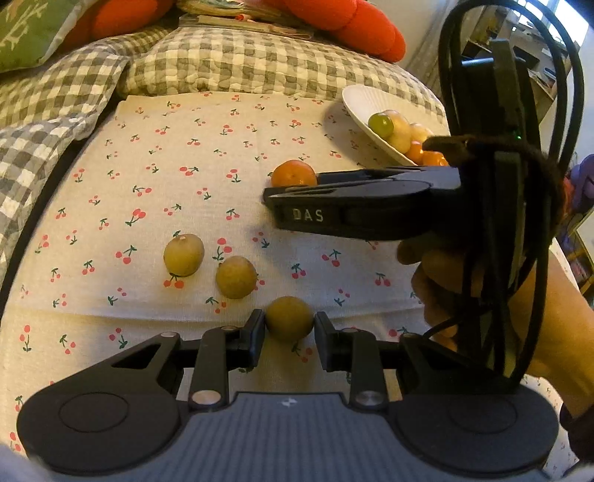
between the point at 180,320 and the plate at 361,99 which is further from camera The farther one is the plate at 361,99.
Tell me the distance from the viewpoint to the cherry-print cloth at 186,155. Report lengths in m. Its depth is about 0.237 m.
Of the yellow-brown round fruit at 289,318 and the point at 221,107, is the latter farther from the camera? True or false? True.
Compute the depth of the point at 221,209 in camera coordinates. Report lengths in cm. Depth: 20.9 cm.
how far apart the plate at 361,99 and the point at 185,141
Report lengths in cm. About 22.7 cm.
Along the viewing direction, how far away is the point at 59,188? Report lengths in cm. Approximately 18.3 cm.
